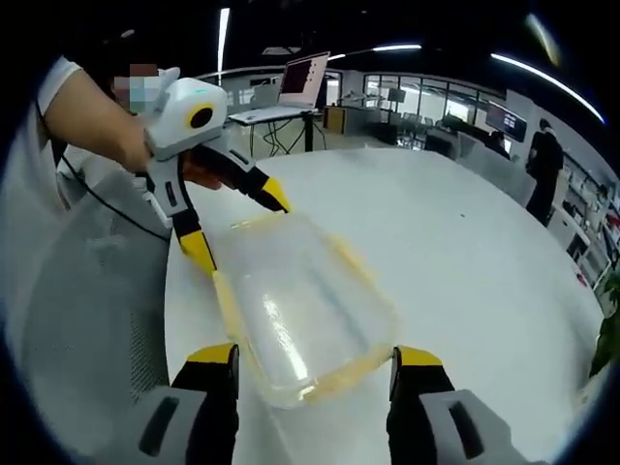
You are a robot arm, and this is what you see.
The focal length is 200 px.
camera depth of the surface at (425, 187) = 47.6 cm
distance camera to the surface at (136, 228) = 24.9 cm
the surface at (451, 138) to the surface at (136, 228) dist = 446.5 cm
farther target (the surface at (263, 321), the surface at (451, 138)) = the surface at (451, 138)
